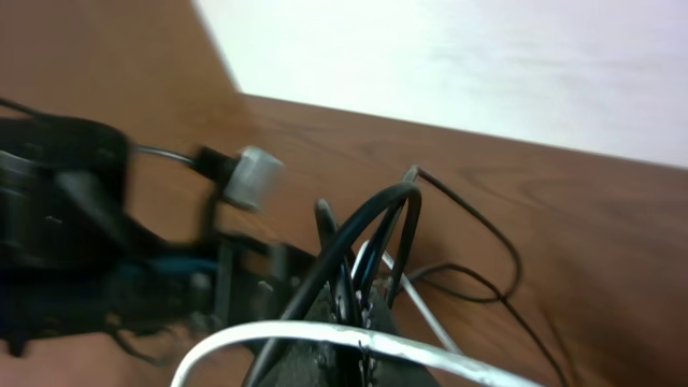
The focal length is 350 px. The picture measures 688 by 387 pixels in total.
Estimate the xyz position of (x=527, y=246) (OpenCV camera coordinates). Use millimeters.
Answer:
(241, 71, 447)

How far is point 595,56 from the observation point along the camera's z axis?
442mm

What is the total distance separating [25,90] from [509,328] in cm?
90.3

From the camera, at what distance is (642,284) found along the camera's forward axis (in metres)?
0.381

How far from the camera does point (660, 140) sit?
0.463 metres

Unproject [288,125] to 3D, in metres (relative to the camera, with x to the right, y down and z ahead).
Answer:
(-0.121, -0.154, 0.811)

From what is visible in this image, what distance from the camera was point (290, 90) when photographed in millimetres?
866

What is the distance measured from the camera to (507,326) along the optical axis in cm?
38.7

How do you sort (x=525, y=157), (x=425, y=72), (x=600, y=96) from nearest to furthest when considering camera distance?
(x=600, y=96)
(x=525, y=157)
(x=425, y=72)

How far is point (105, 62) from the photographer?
0.744m

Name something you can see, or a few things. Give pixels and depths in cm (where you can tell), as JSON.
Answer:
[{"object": "white wall", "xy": [485, 65], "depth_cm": 53.5}, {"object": "white strand", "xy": [321, 333]}]

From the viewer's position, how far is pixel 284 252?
0.215 m

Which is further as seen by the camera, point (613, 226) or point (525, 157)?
point (525, 157)

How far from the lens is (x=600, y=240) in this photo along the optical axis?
428mm

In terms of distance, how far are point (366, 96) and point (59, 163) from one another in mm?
628

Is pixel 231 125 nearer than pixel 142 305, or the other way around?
pixel 142 305

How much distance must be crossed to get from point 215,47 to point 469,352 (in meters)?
0.910

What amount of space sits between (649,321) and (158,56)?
0.991m
